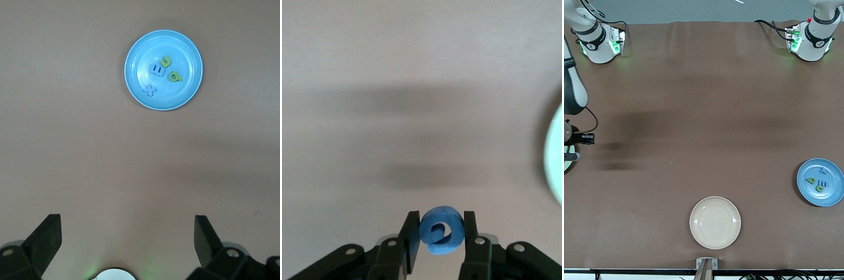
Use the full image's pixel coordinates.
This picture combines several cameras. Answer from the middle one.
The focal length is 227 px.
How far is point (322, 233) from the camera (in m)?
0.307
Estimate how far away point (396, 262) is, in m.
0.095
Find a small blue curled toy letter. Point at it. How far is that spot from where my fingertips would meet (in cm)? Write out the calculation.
Where the fingertips would meet: pixel (440, 223), depth ≈ 16.4 cm
Small blue curled toy letter: pixel (441, 229), depth ≈ 15.0 cm
Forward = object depth - fingertip depth = 15.0 - 16.4 = -1.4 cm
Right of the fingertips ≈ 0.1 cm
Down from the fingertips ≈ 0.0 cm
Distance = √(forward² + right² + down²) = √((-1.4)² + 0.1² + 0.0²) = 1.4 cm
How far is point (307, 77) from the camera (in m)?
0.245
